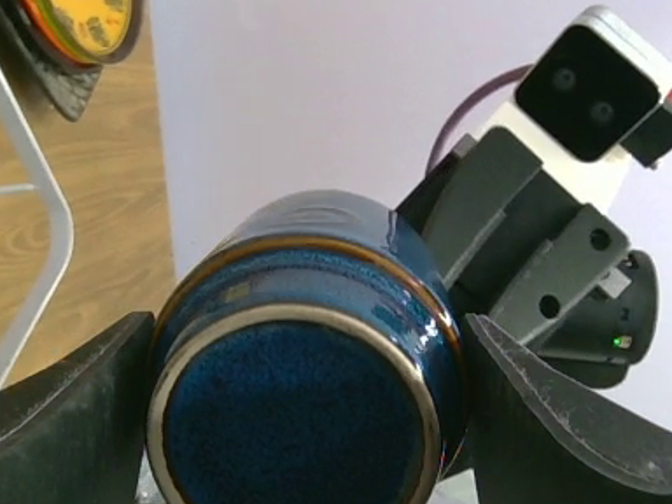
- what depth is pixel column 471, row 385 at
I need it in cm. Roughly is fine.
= 13
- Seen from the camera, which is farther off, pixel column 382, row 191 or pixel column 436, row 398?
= pixel column 382, row 191
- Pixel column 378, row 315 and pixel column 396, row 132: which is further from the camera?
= pixel column 396, row 132
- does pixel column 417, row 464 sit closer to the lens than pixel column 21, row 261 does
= Yes.
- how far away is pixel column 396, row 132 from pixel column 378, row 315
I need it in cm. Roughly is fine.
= 62
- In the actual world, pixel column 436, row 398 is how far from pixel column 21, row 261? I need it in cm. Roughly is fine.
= 42
